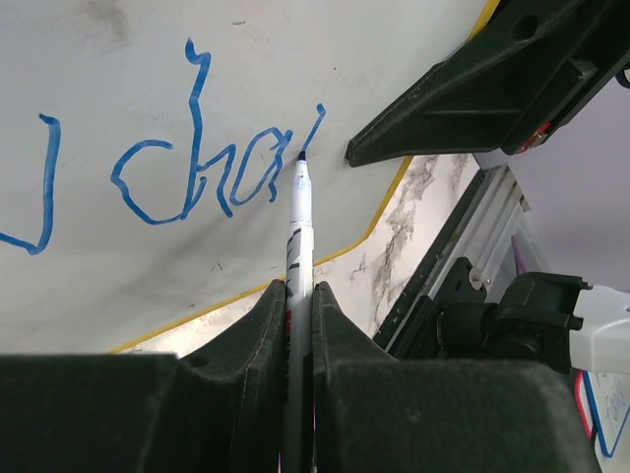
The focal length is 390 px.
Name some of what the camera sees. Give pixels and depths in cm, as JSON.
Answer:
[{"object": "white marker", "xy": [298, 232], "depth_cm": 13.9}, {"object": "board", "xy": [118, 69], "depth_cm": 9.2}]

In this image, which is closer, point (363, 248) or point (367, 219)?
point (367, 219)

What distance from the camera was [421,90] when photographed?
15.3 cm

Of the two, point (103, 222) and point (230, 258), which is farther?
point (230, 258)

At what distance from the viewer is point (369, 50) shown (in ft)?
0.42

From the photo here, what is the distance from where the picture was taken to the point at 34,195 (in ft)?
0.36

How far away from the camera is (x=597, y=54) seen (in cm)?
15.3

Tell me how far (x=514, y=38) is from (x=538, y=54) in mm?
24

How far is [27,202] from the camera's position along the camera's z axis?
0.358ft

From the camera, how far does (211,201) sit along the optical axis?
5.99 inches

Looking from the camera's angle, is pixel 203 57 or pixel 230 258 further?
pixel 230 258

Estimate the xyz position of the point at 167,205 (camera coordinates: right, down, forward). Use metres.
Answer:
(-0.055, -0.013, 0.141)

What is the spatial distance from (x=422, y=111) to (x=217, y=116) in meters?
0.09

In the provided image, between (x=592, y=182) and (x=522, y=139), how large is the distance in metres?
0.47

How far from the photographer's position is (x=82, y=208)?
4.78 inches

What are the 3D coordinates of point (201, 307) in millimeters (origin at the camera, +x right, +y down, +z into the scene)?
(-70, 40, 231)

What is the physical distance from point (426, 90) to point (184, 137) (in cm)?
9.5

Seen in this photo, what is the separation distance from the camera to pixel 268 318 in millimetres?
104
